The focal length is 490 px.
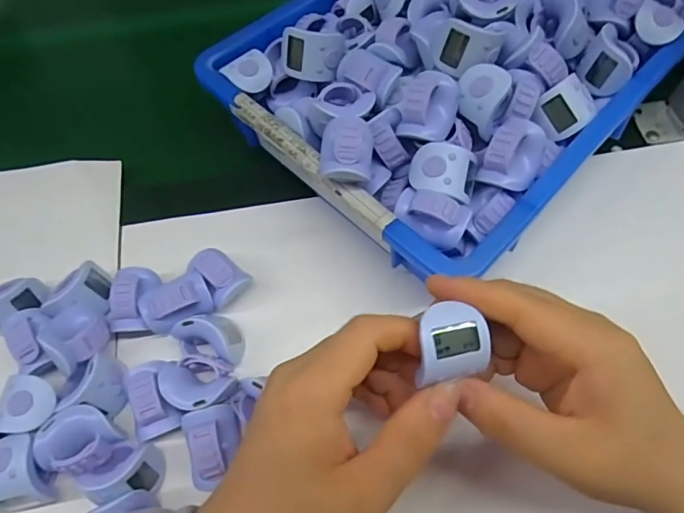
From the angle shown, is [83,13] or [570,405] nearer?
[570,405]

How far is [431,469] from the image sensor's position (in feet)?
0.898

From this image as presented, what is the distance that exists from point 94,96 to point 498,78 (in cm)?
144.0

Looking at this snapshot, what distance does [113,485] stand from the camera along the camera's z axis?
0.818 ft

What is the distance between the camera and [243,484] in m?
0.201

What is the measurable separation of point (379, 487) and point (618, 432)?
3.77 inches

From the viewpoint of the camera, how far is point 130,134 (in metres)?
1.551

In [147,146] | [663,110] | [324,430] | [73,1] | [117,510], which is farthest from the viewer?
[147,146]

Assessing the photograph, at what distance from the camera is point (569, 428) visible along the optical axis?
19.7cm

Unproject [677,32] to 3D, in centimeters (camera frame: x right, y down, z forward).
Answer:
(21.4, -14.3, 31.4)

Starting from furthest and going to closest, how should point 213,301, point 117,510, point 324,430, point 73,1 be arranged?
point 73,1
point 213,301
point 117,510
point 324,430

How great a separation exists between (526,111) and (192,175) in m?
1.504

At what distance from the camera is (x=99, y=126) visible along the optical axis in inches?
58.98

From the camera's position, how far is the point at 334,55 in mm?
325

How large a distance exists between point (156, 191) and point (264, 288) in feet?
4.913

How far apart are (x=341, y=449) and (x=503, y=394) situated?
0.070 metres

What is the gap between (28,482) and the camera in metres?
0.254

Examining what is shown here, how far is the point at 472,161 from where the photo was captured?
29.1 cm

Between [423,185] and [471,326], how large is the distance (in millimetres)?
102

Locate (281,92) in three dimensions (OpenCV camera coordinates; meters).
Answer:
(-0.043, -0.117, 0.350)

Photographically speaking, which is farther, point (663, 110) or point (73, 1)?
point (73, 1)

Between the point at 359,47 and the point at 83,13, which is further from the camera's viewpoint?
the point at 83,13

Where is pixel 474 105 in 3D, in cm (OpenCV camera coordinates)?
(7.8, -8.9, 29.0)
